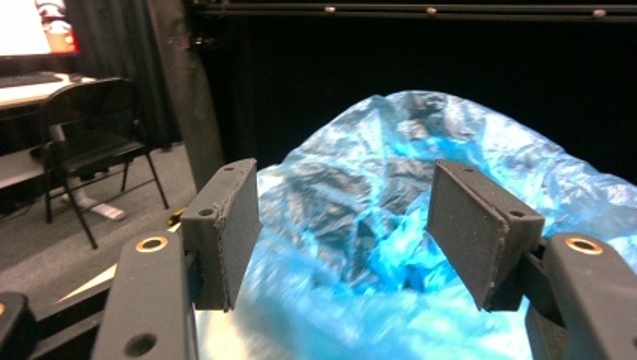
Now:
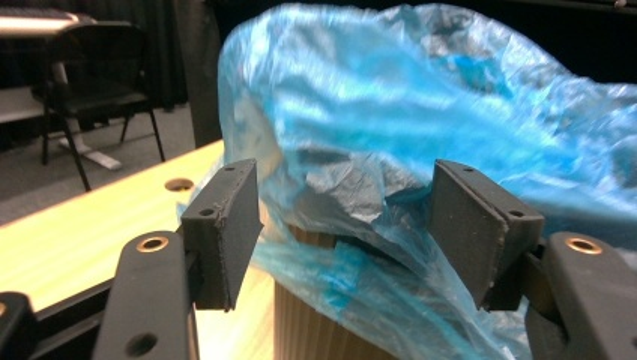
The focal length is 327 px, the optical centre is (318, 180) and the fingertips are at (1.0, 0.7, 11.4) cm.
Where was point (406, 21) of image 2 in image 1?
[380, 109]
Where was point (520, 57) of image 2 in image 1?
[503, 140]
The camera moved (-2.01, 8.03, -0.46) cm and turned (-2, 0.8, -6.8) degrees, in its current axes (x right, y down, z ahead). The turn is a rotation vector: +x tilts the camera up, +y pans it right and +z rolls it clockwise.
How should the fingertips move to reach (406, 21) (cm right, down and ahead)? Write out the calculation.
Match in image 1: (380, 109)
Lens distortion: small
Corrected for the turn = (380, 109) rotated by (2, -0.8, 6.8) degrees = (384, 105)
Parallax in y = 105 - 21 = 84 px
Pixels from centre = 105 - 180 = -75 px
Depth = (focal length * move down - pixels from centre * move ahead) / parallax = (327 * 8.03 - (-75) * (-0.46)) / 84 = (2625.81 - 34.5) / 84 = 2591.31 / 84 = 30.8 cm
Right of the camera = (x - centre x) * depth / focal length = (406 - 318) * 30.8 / 327 = 8.3 cm
Down from the camera = (y - centre y) * depth / focal length = (21 - 180) * 30.8 / 327 = -15.0 cm
From the fingertips = (right, down, depth) - fingertips = (8.3, -15.0, 30.8) - (1.0, 0.7, 11.4) = (7.3, -15.7, 19.4) cm
If I closed now, would that point be between the fingertips? no
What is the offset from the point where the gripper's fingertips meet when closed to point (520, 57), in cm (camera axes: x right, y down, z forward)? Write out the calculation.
Match in image 1: (503, 140)
Lens distortion: small
Corrected for the turn = (503, 140) rotated by (2, -0.8, 6.8) degrees = (502, 151)
Parallax in y = 151 - 57 = 94 px
Pixels from centre = 151 - 180 = -29 px
Depth = (focal length * move down - pixels from centre * move ahead) / parallax = (327 * 8.03 - (-29) * (-0.46)) / 94 = (2625.81 - 13.34) / 94 = 2612.47 / 94 = 27.8 cm
Right of the camera ≈ 17.3 cm
Down from the camera ≈ -10.6 cm
From the fingertips = (right, down, depth) - fingertips = (17.3, -10.6, 27.8) - (1.0, 0.7, 11.4) = (16.3, -11.3, 16.4) cm
If I closed now, would that point be between the fingertips? no
